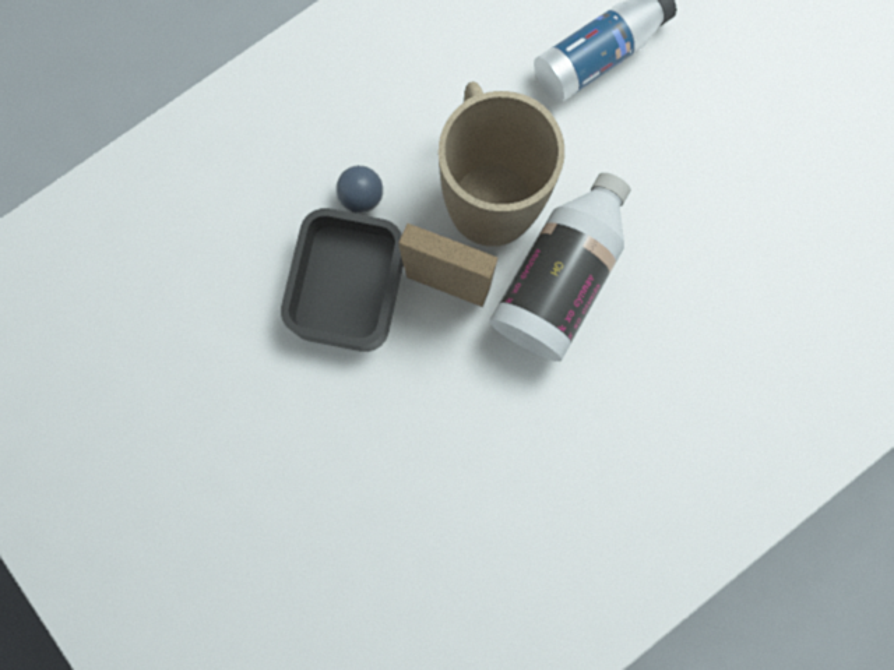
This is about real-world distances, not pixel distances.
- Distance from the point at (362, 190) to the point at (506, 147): 4.8 in
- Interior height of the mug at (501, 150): 4.4 in
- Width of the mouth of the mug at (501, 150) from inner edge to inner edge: 3.2 in
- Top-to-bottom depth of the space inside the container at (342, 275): 1.2 in
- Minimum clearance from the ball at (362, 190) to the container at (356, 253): 0.2 in
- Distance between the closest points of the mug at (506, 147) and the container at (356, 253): 1.6 in
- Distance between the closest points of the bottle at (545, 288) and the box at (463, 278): 0.4 in
